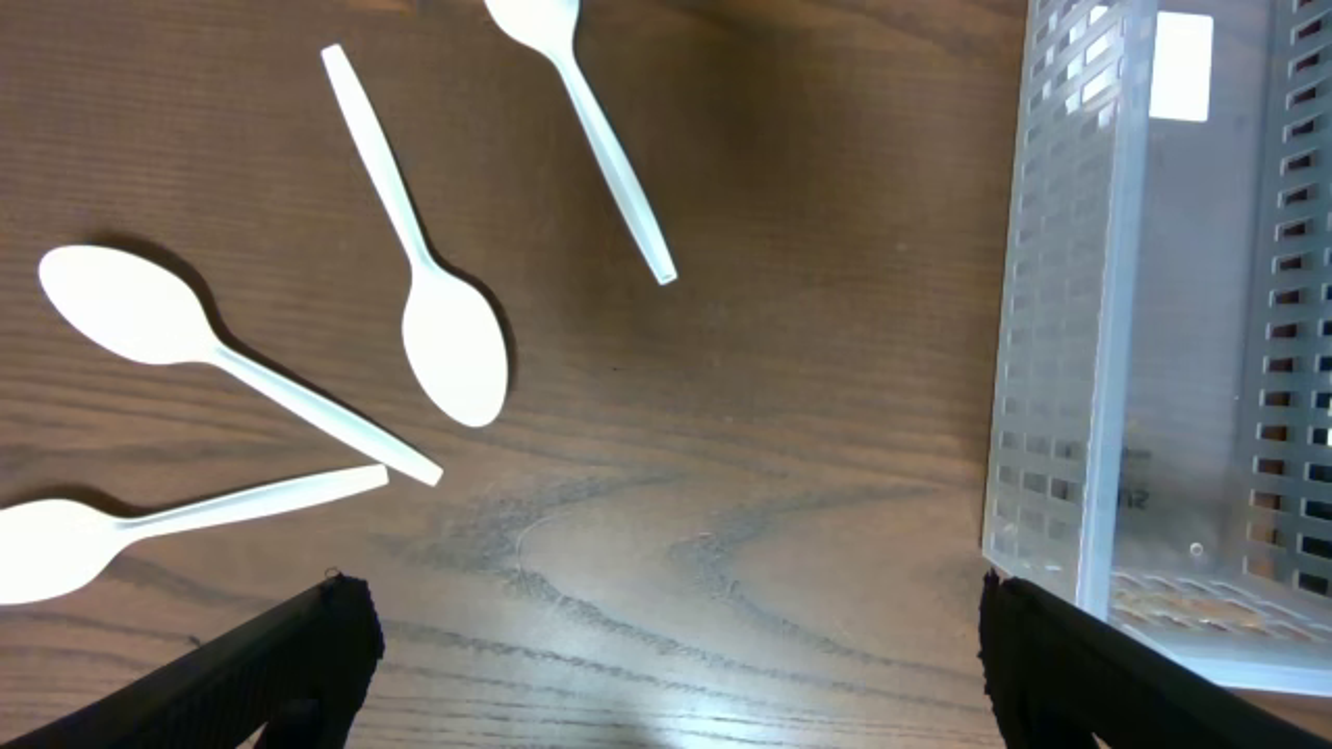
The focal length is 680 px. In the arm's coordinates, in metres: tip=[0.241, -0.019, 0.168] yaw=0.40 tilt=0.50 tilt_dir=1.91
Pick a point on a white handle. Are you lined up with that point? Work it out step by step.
White handle: at (298, 398)
Where the gripper would land: (655, 475)
Error right in the image ≈ -0.146 m
Error up in the image ≈ 0.029 m
Image right, in the arm's axes = (cos(yaw), sin(yaw)) = (cos(0.40), sin(0.40)) = (0.921, 0.389)
Image up, in the arm's axes = (-sin(yaw), cos(yaw)) = (-0.389, 0.921)
Move = error right * image right + error up * image up = -0.146 * (0.921, 0.389) + 0.029 * (-0.389, 0.921) = (-0.146, -0.030) m
Target = tip + move = (0.241, -0.019) + (-0.146, -0.030) = (0.095, -0.049) m
Length of the move = sqrt((-0.146)^2 + (-0.030)^2) = 0.149 m
Lined up (within 0.02 m)? 0.149 >= 0.02, so no
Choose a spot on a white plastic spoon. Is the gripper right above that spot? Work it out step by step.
White plastic spoon: at (63, 539)
Where the gripper would land: (655, 475)
Error right in the image ≈ -0.238 m
Error up in the image ≈ -0.029 m
Image right, in the arm's axes = (cos(yaw), sin(yaw)) = (cos(0.40), sin(0.40)) = (0.921, 0.389)
Image up, in the arm's axes = (-sin(yaw), cos(yaw)) = (-0.389, 0.921)
Move = error right * image right + error up * image up = -0.238 * (0.921, 0.389) + (-0.029) * (-0.389, 0.921) = (-0.208, -0.119) m
Target = tip + move = (0.241, -0.019) + (-0.208, -0.119) = (0.033, -0.138) m
Length of the move = sqrt((-0.208)^2 + (-0.119)^2) = 0.240 m
Lined up (within 0.02 m)? 0.240 >= 0.02, so no
